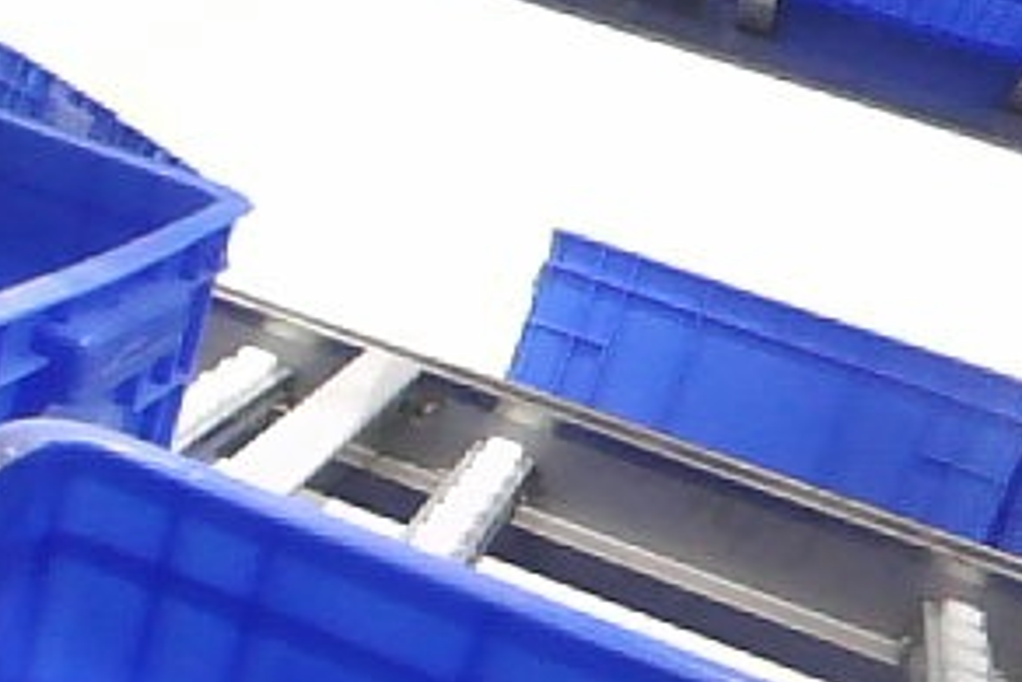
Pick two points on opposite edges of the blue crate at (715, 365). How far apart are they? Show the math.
True size ≈ 42.0 cm
Edges: (535, 305), (1013, 465)
Apparent size = √((1013 - 535)² + (465 - 305)²) = 504 px
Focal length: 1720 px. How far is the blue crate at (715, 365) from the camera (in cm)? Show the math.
Distance from the camera = focal length × true size / apparent size = 1720 × 42.0 / 504 = 143.3 cm
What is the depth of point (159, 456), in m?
0.489
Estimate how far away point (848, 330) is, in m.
1.458
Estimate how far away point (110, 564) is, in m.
0.495
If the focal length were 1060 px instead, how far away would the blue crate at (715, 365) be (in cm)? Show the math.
Distance from the camera = focal length × true size / apparent size = 1060 × 42.0 / 504 = 88.3 cm
